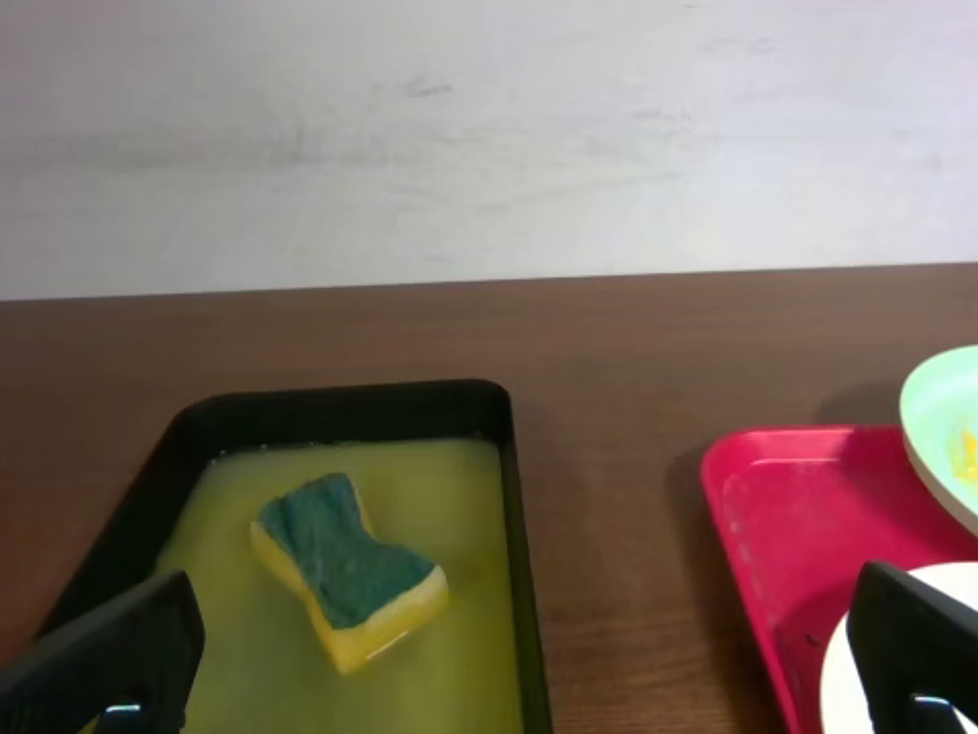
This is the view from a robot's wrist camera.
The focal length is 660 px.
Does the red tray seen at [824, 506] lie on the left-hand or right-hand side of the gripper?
right
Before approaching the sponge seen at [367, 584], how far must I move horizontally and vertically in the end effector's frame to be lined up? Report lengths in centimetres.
left: 6.7cm / down: 12.8cm
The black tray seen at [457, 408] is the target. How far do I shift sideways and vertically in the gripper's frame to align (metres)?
left: 0.043m / down: 0.123m
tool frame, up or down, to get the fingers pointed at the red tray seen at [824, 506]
down
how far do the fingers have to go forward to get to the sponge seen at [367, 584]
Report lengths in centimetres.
~13.5cm
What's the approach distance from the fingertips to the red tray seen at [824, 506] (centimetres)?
~21.1cm
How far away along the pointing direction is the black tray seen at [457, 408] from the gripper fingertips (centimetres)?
~27.3cm
